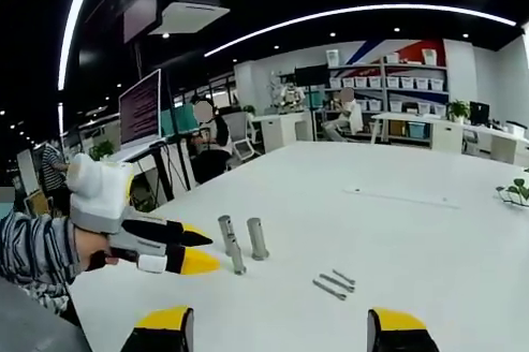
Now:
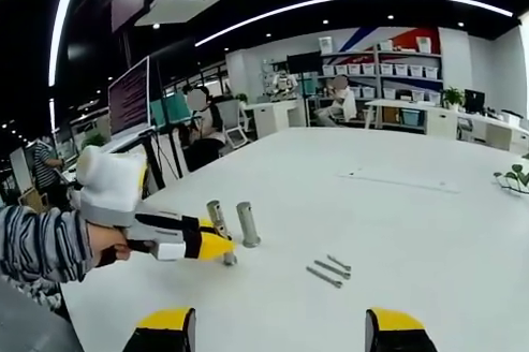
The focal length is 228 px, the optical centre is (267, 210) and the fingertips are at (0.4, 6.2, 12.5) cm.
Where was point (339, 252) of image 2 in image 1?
[344, 267]
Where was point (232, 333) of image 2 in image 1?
[238, 340]
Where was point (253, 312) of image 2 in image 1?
[260, 322]
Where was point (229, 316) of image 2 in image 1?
[235, 324]
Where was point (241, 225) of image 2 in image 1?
[251, 239]
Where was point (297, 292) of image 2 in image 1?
[303, 304]
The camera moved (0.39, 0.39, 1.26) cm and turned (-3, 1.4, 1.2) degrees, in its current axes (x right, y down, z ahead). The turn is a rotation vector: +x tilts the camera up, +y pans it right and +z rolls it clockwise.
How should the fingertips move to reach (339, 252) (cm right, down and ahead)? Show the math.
In image 1: (344, 267)
Lens distortion: small
With the camera's turn undone = (344, 267) rotated by (3, -1.4, -1.2) degrees = (338, 253)
Parallax in x = 338 − 339 = -1 px, too small to triangulate
Estimated depth ≈ 28.7 cm
Right of the camera ≈ 9.5 cm
Down from the camera ≈ 5.6 cm
Offset = (right, down, depth) − fingertips = (9.5, 5.6, 28.7) − (0.4, 6.2, 12.5) = (9.1, -0.6, 16.2) cm
Between the fingers? no
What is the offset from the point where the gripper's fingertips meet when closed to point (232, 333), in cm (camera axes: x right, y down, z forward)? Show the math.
In image 1: (238, 340)
Lens distortion: too large to triangulate
Estimated depth ≈ 20.4 cm
Right of the camera ≈ -3.6 cm
Down from the camera ≈ 12.4 cm
Offset = (right, down, depth) − fingertips = (-3.6, 12.4, 20.4) − (0.4, 6.2, 12.5) = (-4.0, 6.2, 7.9) cm
Between the fingers? no
